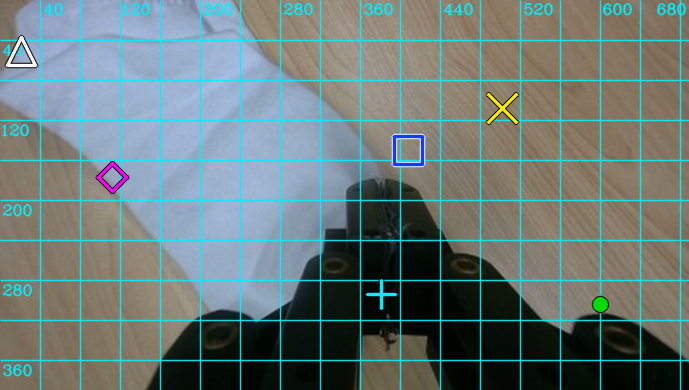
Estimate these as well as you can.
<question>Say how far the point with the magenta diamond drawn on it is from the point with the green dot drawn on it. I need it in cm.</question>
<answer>22.8 cm</answer>
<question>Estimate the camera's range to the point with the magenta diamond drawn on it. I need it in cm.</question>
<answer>15.8 cm</answer>
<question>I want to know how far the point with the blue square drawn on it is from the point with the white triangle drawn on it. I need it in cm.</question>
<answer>18.9 cm</answer>
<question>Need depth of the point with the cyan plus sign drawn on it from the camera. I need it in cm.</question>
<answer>8.0 cm</answer>
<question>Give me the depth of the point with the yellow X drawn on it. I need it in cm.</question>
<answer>17.5 cm</answer>
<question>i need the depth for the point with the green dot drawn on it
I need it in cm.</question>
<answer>15.9 cm</answer>
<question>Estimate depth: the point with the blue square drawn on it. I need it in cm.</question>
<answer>16.9 cm</answer>
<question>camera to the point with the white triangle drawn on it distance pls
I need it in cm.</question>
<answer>16.6 cm</answer>
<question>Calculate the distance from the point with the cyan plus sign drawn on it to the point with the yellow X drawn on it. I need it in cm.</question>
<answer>13.5 cm</answer>
